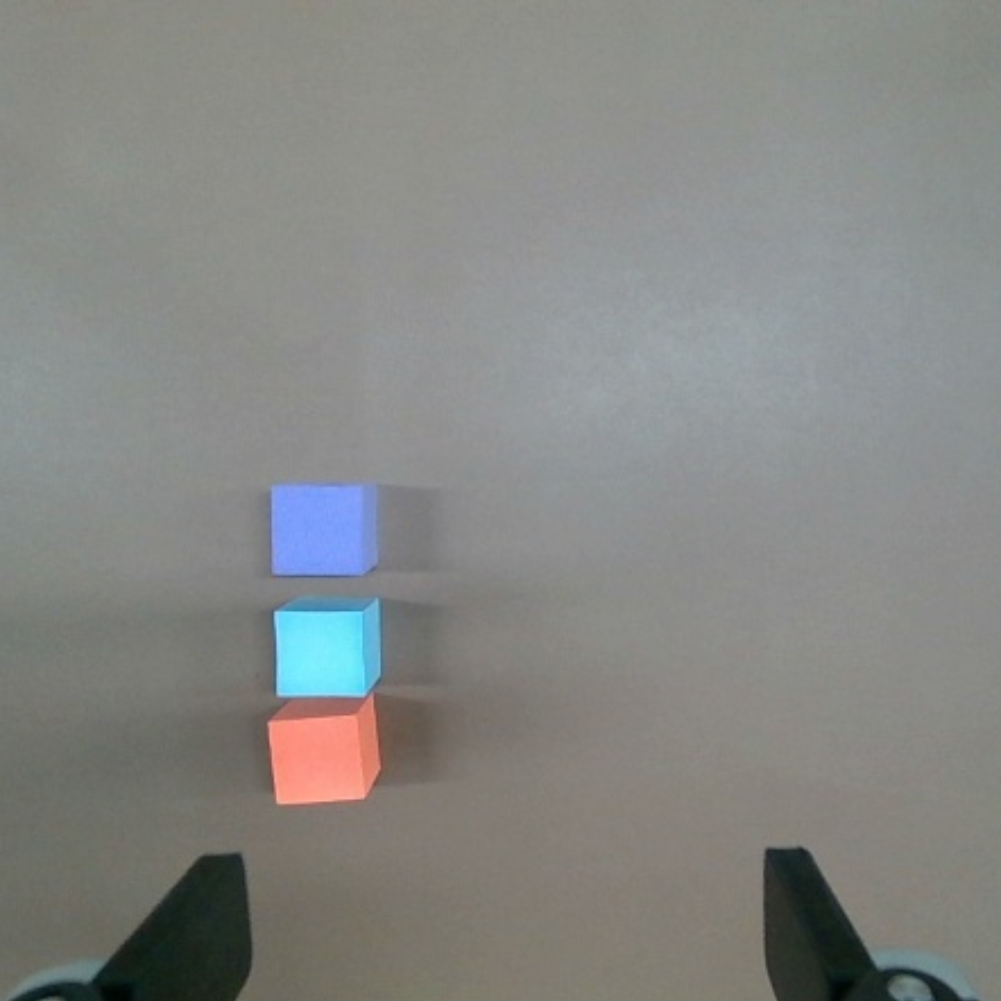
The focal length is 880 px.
Question: Can you tell me if the blue block near (329, 639) is narrow enough for a gripper that opens to 34 mm?
Answer: nope

Question: Horizontal centring check: should the blue block near (329, 639) move left or right, with the camera held still?
Answer: right

Question: Does the orange block near (320, 737) span more than 40 mm in width?
Answer: yep

Question: where is the blue block near (329, 639) relative to the orange block near (320, 737) in camera left/right, up/down, forward/back terms? Answer in mm.
Answer: right: 5 / up: 67 / forward: 4

